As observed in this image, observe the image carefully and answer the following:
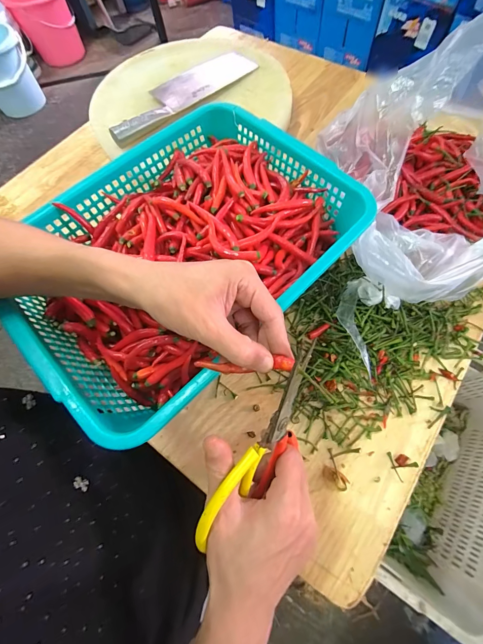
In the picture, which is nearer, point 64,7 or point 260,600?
point 260,600

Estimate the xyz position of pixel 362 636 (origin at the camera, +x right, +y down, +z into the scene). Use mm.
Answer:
(340, 857, 888)

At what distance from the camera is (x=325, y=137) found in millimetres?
443

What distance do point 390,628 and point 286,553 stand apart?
99.9cm

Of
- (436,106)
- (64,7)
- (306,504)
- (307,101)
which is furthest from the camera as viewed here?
(64,7)

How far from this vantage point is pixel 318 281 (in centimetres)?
42.2

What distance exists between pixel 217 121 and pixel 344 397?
1.366 feet

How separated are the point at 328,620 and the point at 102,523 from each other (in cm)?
97.8

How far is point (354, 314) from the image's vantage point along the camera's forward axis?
394 mm

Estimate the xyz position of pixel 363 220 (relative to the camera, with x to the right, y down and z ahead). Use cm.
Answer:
(13.8, -11.5, 32.6)

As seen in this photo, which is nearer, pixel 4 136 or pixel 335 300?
pixel 335 300

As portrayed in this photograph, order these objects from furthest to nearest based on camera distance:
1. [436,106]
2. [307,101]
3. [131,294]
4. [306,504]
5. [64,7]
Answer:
[64,7], [307,101], [436,106], [306,504], [131,294]

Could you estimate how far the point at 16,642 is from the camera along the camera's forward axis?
0.198 metres

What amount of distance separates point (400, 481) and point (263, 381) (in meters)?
0.186

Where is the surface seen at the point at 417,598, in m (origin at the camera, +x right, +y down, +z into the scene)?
(0.372, 0.570, 0.660)

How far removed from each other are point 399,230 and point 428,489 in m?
0.969

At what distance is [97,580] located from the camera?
0.925ft

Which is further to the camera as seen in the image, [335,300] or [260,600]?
[335,300]

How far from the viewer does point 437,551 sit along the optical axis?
85.8cm

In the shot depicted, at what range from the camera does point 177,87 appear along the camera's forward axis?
21.66 inches

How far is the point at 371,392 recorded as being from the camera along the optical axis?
1.221 ft

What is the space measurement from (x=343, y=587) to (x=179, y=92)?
29.76 inches

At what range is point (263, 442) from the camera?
0.258 m
